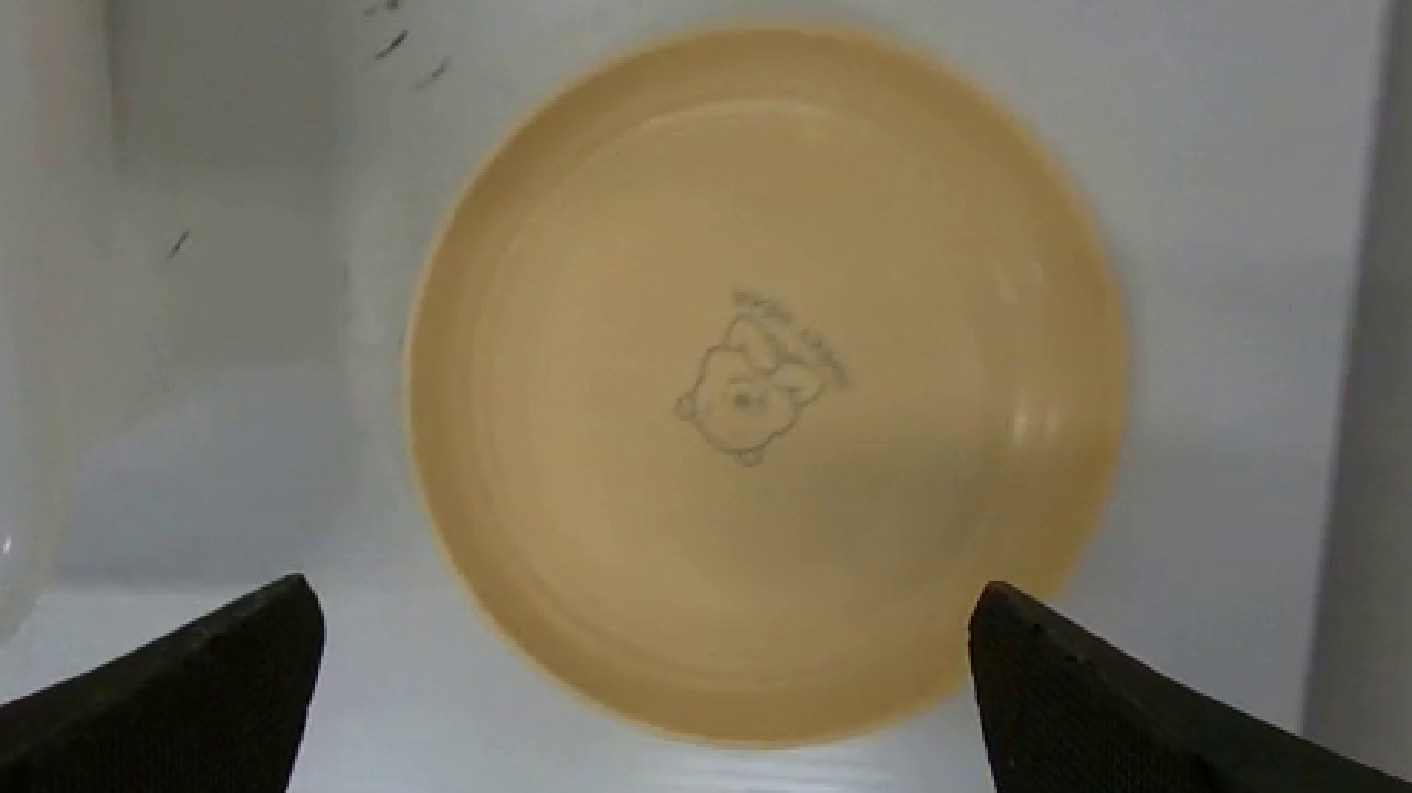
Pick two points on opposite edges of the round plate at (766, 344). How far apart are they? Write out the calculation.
Real size ~ 20.1 cm
Opposite edges: (510, 639), (1013, 122)
Size in pixels = sqrt((1013 - 510)**2 + (639 - 122)**2) = 721 px
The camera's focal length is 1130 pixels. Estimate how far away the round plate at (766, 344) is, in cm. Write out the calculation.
Distance = focal length * real size / size in pixels = 1130 * 20.1 / 721 = 31.5 cm
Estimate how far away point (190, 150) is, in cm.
31.0
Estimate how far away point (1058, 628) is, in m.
0.123
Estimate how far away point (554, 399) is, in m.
0.325
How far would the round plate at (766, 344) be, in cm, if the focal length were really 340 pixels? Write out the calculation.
Distance = focal length * real size / size in pixels = 340 * 20.1 / 721 = 9.5 cm
